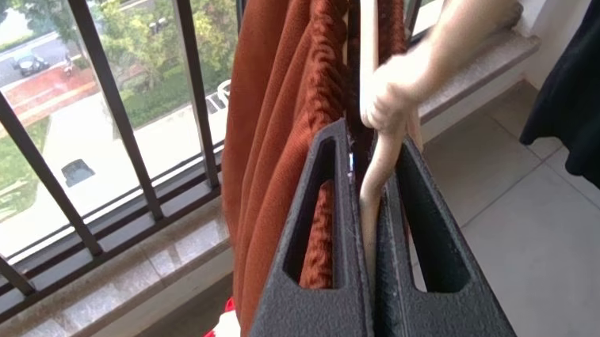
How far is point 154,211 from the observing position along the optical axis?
855 mm

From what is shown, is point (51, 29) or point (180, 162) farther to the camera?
point (180, 162)

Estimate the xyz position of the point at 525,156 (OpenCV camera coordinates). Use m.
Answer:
(0.609, -0.032, 1.362)

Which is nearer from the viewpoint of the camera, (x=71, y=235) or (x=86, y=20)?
(x=86, y=20)

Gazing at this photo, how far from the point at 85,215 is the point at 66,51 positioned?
1.054ft

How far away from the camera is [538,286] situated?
3.899ft

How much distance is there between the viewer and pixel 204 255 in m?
0.888

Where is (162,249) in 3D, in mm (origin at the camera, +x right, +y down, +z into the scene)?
(-234, 139, 884)

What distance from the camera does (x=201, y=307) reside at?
103.7cm

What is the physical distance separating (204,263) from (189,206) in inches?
4.25

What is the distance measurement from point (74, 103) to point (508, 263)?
1.006 m

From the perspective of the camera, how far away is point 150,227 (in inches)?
33.68

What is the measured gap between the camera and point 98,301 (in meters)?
0.837

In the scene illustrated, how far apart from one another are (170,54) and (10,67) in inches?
7.93

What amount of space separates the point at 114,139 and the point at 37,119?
0.125 metres

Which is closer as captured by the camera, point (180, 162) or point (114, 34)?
point (114, 34)

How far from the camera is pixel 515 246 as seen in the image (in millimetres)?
1231

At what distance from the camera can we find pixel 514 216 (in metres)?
1.271

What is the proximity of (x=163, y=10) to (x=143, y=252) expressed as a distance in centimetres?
42.5

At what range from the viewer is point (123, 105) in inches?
28.11

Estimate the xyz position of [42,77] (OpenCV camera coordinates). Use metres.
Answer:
(-0.305, -0.108, 0.613)
